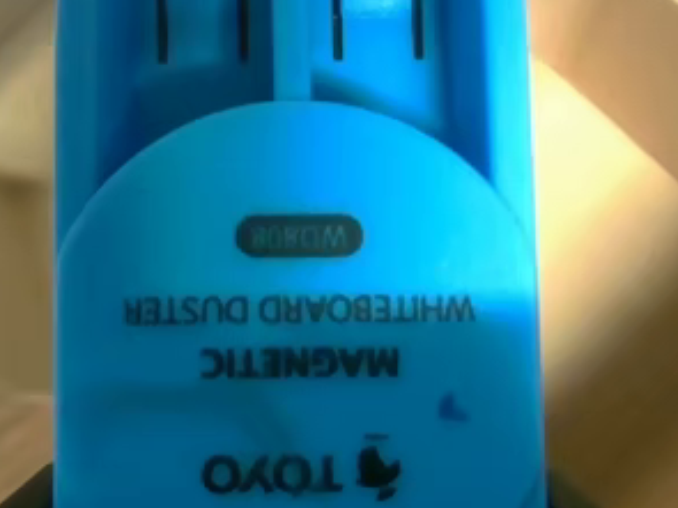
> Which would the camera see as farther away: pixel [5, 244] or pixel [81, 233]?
pixel [5, 244]
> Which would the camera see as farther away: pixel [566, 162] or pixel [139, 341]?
pixel [566, 162]
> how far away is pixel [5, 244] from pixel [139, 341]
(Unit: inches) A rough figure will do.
approx. 11 in
